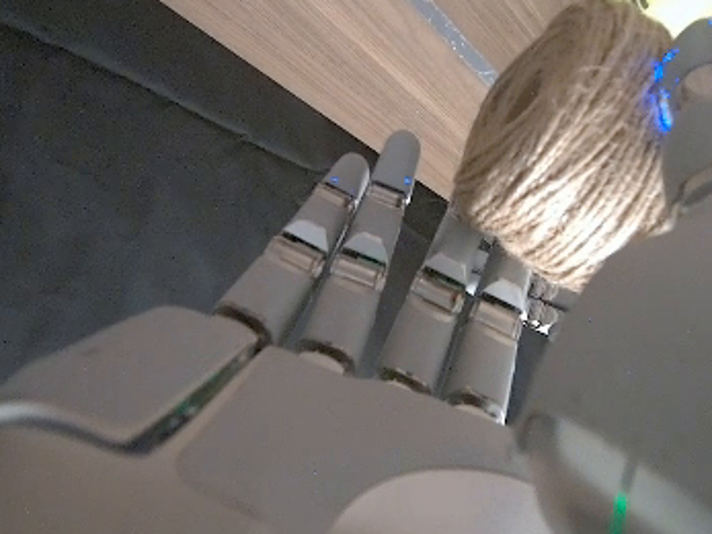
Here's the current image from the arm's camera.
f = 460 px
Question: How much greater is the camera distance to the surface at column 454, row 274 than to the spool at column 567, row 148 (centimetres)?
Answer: about 2.3 cm

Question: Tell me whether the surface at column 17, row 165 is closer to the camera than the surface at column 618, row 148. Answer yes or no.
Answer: no

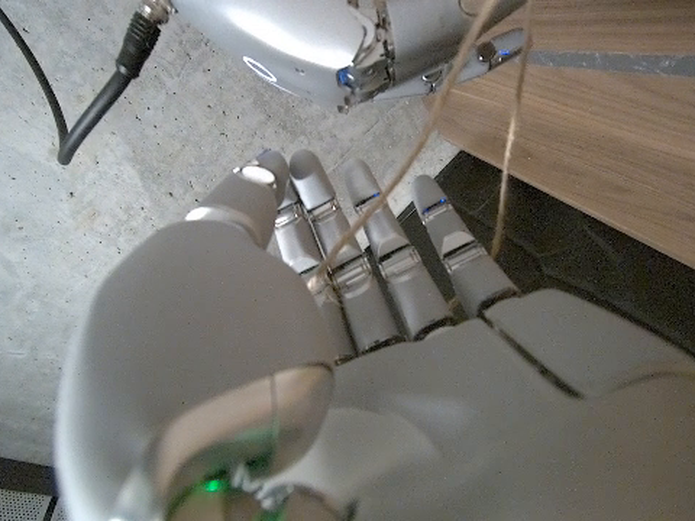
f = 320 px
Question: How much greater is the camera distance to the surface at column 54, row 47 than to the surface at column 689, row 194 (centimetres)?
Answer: about 22.3 cm

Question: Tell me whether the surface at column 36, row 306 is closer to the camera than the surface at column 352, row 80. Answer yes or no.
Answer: no

